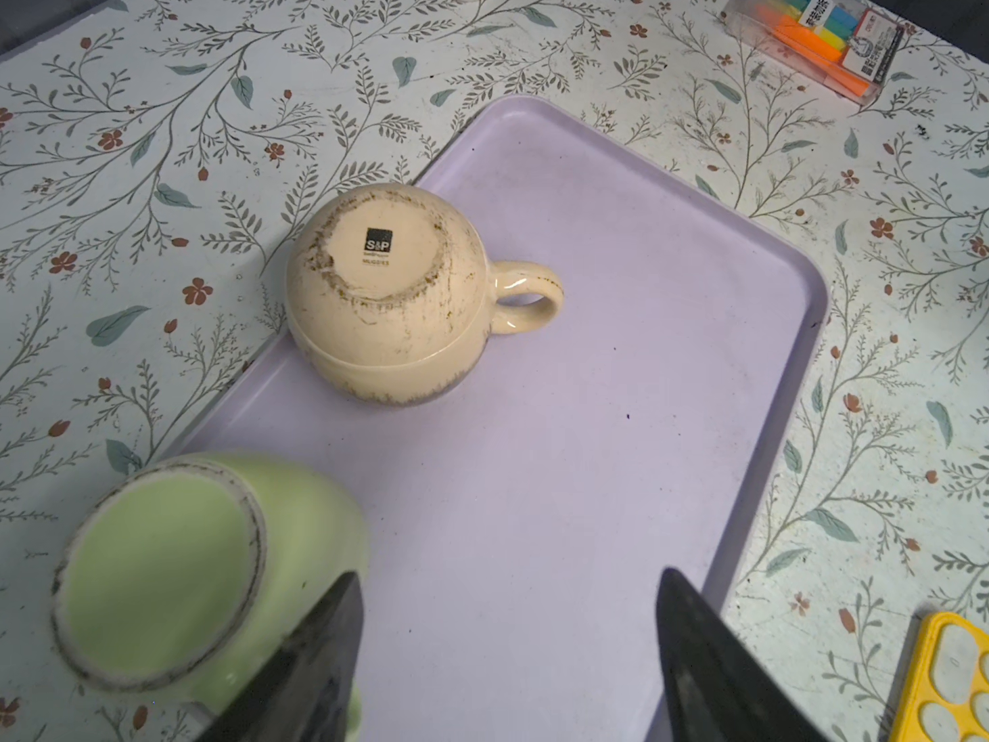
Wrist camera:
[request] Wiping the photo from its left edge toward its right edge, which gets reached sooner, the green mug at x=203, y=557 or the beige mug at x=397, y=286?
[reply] the green mug
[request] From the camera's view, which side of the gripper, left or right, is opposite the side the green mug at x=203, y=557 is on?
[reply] right
